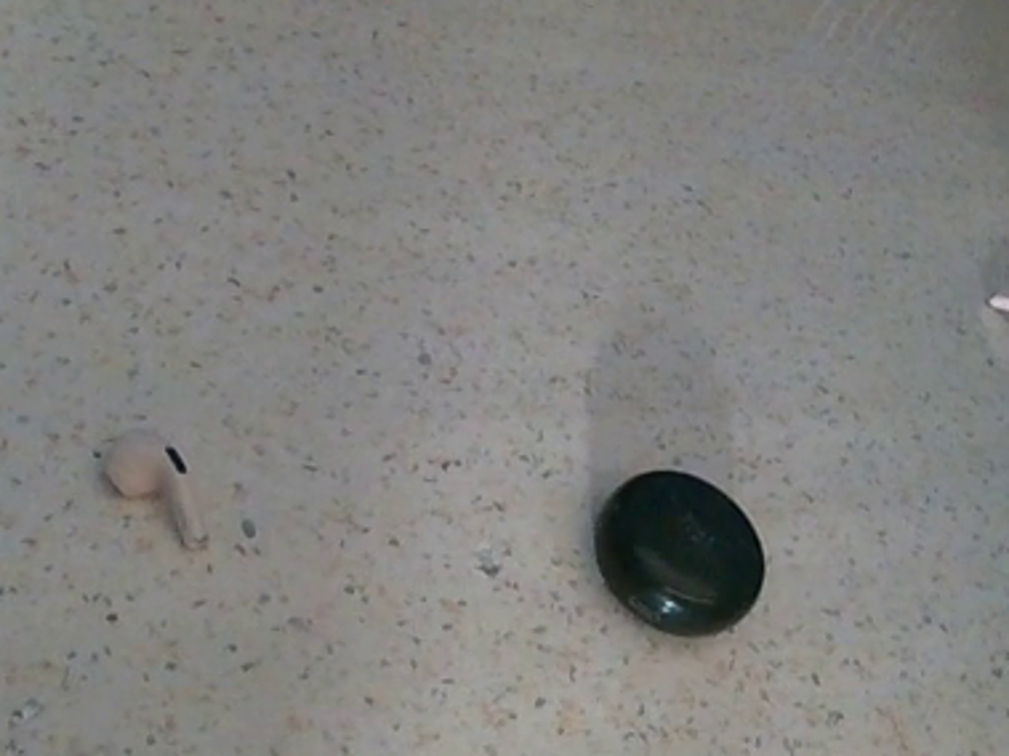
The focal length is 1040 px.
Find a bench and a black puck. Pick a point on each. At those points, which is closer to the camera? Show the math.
Bench: pixel (398, 97), depth ~ 39.1 cm
Black puck: pixel (680, 552), depth ~ 27.7 cm
Comparison: 27.7 < 39.1
Closer: black puck
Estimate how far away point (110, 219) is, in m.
0.30
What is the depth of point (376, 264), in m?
0.33
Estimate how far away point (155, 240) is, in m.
0.31
